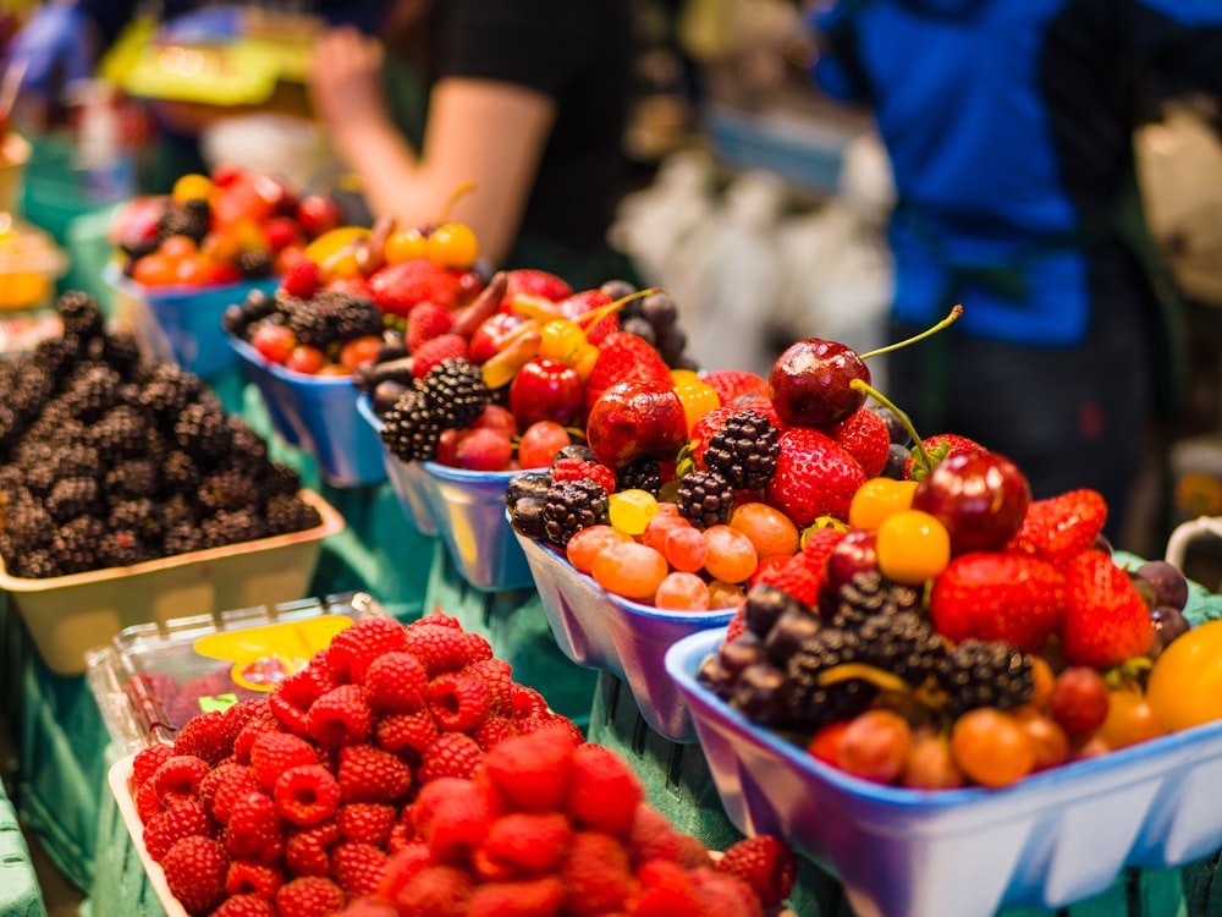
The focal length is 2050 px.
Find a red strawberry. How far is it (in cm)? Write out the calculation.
Position in the image: (997, 599)
Opposite edges: (929, 597), (1061, 602)
Size in the image = √((1061 − 929)² + (602 − 597)²) = 132 px
Physical size ≈ 3.8 cm
Depth = focal length × physical size ÷ size in the image = 2050 × 3.8 ÷ 132 = 59.0 cm
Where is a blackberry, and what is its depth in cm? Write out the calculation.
Position in the image: (985, 676)
Opposite edges: (937, 677), (1033, 675)
Size in the image = √((1033 − 937)² + (677 − 675)²) = 96 px
Physical size ≈ 2.6 cm
Depth = focal length × physical size ÷ size in the image = 2050 × 2.6 ÷ 96 = 55.5 cm
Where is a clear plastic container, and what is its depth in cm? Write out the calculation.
Position in the image: (208, 663)
Opposite edges: (98, 702), (376, 602)
Size in the image = √((376 − 98)² + (702 − 602)²) = 295 px
Physical size ≈ 11.7 cm
Depth = focal length × physical size ÷ size in the image = 2050 × 11.7 ÷ 295 = 81.3 cm
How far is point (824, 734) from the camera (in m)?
0.569
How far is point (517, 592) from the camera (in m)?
0.805
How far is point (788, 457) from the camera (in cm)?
68.3
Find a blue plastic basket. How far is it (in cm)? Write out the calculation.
Position in the image: (620, 636)
Opposite edges: (515, 533), (695, 734)
Size in the image = √((695 − 515)² + (734 − 533)²) = 270 px
Physical size ≈ 8.8 cm
Depth = focal length × physical size ÷ size in the image = 2050 × 8.8 ÷ 270 = 66.8 cm
